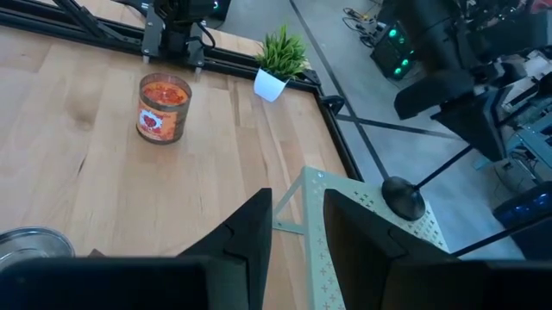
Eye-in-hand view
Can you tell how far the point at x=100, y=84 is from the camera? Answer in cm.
49 centimetres

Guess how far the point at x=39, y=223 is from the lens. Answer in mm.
326 millimetres

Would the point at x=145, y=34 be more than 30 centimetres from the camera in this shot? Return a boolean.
true

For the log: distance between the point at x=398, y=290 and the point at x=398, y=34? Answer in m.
3.80 metres

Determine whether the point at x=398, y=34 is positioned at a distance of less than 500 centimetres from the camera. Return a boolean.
true

